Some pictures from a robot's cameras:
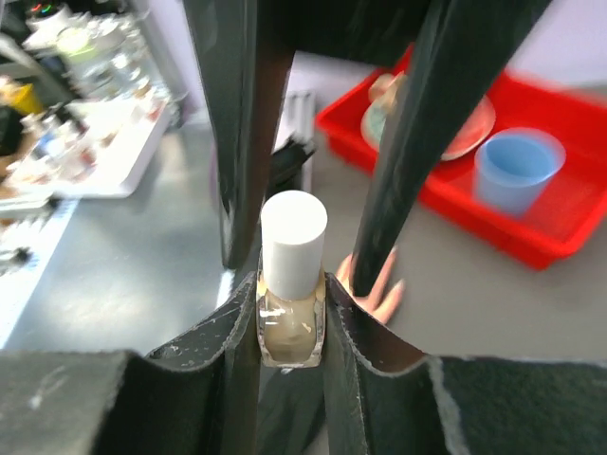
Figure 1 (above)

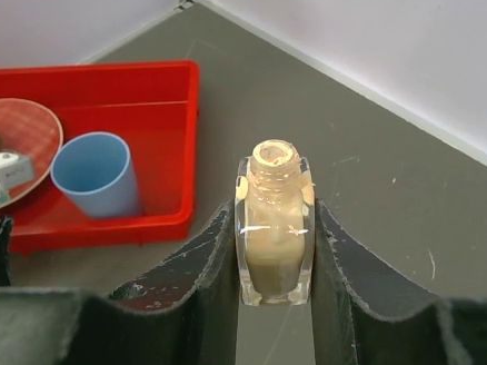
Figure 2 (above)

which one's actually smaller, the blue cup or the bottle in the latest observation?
the bottle
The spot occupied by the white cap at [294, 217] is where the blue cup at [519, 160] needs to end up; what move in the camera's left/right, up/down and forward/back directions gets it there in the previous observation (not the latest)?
28.8cm left / 9.0cm down / 39.6cm back
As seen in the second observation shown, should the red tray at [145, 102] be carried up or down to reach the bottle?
down
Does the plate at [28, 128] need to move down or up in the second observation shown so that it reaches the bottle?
down
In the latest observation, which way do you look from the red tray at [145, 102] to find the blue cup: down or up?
down
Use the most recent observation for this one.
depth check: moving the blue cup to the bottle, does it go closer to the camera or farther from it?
closer
